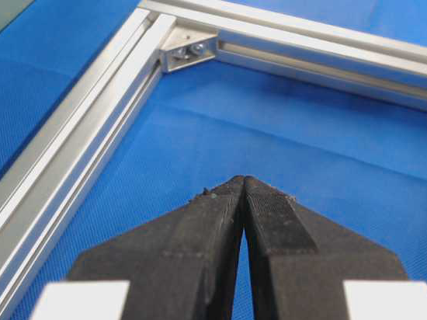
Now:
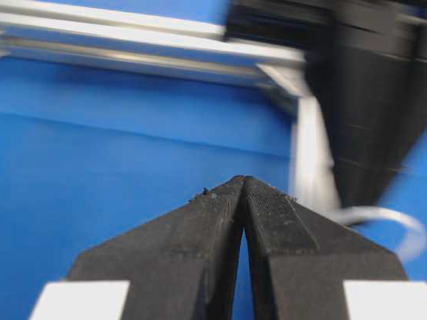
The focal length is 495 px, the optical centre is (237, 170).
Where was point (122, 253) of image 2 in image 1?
on the gripper
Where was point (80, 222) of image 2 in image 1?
hidden
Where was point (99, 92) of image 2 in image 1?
[305, 108]
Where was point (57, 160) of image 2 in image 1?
[267, 177]
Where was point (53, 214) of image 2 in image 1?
hidden
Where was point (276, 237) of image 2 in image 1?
on the gripper
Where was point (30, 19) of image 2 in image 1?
[243, 24]
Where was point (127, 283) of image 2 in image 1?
on the gripper
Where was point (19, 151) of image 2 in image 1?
[228, 162]
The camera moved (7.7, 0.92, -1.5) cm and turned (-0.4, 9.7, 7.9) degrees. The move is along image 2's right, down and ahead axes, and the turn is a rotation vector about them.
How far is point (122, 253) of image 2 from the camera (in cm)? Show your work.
In image 1: it moves with the camera, so can't triangulate
Depth: about 7.7 cm
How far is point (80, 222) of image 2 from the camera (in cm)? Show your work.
In image 1: hidden, so can't triangulate
Depth: about 26.8 cm
